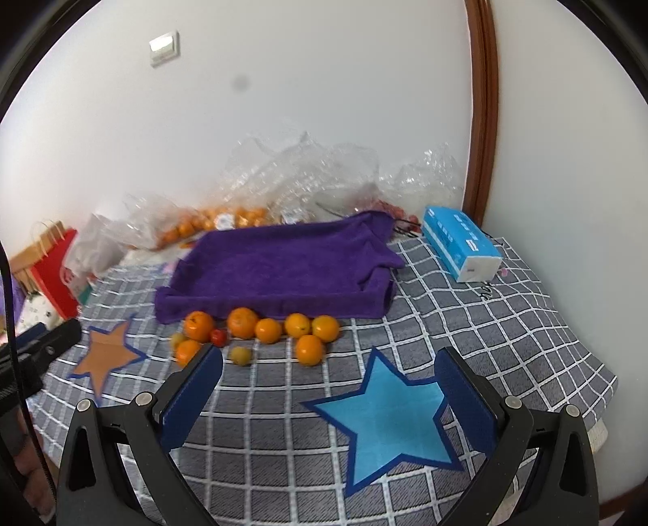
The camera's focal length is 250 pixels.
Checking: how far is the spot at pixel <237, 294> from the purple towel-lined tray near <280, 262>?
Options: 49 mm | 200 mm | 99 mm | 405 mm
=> 99 mm
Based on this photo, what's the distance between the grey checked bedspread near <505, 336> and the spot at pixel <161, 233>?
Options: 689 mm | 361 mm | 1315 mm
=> 689 mm
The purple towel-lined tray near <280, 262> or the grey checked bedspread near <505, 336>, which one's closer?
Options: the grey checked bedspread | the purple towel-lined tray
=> the grey checked bedspread
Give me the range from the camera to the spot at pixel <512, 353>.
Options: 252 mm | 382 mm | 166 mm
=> 252 mm
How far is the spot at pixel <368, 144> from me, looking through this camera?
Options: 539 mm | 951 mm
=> 539 mm
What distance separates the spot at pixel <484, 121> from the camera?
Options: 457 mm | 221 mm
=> 457 mm
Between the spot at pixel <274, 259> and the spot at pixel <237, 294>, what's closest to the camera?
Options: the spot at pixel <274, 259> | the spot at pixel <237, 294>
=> the spot at pixel <237, 294>
